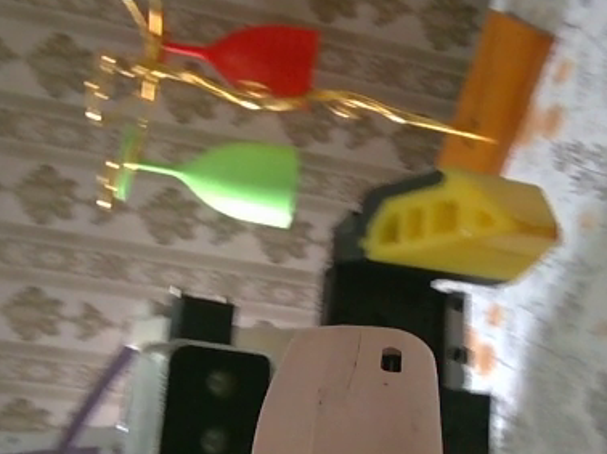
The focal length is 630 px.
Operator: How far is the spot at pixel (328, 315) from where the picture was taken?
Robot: ~22.9 cm
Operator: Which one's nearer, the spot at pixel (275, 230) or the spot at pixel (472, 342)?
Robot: The spot at pixel (472, 342)
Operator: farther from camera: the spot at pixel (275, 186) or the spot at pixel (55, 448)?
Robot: The spot at pixel (275, 186)
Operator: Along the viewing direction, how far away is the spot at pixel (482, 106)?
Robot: ~58.4 cm
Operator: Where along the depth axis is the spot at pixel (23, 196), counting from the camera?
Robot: ~71.4 cm
